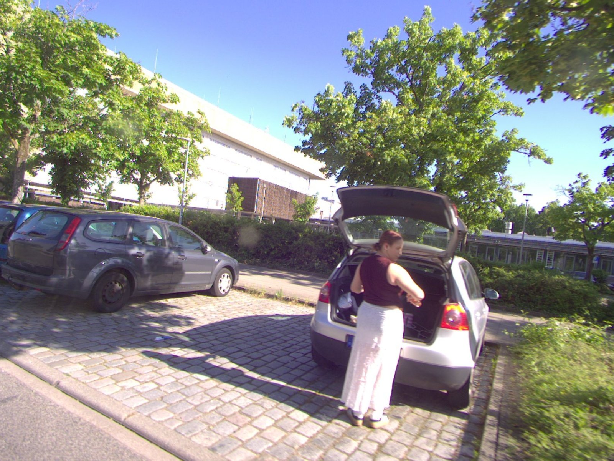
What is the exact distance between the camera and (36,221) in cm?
558

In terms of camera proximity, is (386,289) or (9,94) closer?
(386,289)

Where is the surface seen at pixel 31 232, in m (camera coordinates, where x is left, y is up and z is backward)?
(3.95, -0.03, -5.27)

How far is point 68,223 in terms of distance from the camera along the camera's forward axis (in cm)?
532

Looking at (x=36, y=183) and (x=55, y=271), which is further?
(x=36, y=183)

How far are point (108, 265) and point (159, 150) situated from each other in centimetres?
1464

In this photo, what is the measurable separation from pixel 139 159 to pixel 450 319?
66.4 feet

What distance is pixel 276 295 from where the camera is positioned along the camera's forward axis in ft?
28.3

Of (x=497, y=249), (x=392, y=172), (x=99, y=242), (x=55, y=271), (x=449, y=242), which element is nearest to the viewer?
(x=449, y=242)

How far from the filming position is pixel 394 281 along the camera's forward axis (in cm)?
318

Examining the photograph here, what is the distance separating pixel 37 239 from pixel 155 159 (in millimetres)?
14329

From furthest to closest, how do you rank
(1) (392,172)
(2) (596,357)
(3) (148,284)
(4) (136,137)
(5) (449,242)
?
(4) (136,137), (1) (392,172), (3) (148,284), (2) (596,357), (5) (449,242)

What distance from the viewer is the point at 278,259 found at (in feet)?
46.8

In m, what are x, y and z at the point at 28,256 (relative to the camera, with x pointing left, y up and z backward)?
(3.91, -0.34, -5.16)

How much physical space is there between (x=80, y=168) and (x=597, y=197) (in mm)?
32169

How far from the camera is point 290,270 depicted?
13237 millimetres

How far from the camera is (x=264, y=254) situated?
566 inches

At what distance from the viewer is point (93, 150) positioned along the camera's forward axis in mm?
8918

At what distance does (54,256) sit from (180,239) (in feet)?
7.02

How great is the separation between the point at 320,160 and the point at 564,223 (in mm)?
20656

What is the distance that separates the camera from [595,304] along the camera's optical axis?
932 cm

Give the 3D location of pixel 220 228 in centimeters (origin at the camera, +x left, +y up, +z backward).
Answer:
(363, 10, -1567)
